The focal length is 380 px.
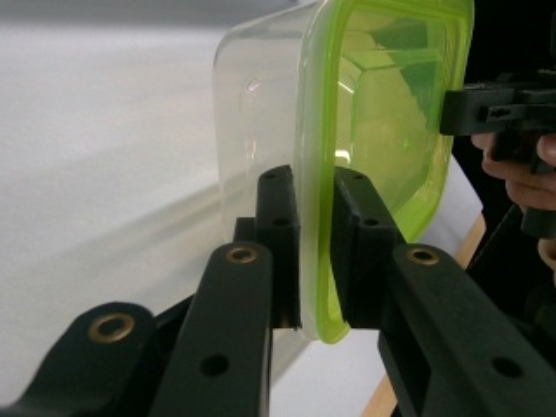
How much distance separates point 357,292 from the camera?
0.085m

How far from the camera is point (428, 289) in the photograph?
6.5 cm

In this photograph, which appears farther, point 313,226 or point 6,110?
point 6,110

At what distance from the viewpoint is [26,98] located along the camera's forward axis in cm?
16.8

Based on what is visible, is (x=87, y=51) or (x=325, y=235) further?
(x=87, y=51)

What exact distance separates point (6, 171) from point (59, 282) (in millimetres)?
50

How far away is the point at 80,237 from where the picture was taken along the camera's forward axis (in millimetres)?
159

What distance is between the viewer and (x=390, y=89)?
0.608 ft

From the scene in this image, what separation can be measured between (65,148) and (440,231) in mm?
337

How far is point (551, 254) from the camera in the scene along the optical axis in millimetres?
308

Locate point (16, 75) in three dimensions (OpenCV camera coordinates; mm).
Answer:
(-117, -59, 170)

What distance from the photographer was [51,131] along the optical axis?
6.67 inches

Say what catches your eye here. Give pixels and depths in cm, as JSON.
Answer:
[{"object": "green lid", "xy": [386, 96], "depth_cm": 18.6}]

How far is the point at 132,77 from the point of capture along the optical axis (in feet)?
0.692

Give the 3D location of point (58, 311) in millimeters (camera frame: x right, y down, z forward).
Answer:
(-83, 39, 143)

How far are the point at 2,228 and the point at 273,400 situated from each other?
13.8cm

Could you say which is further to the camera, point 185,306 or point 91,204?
point 91,204

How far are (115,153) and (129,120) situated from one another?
23 millimetres
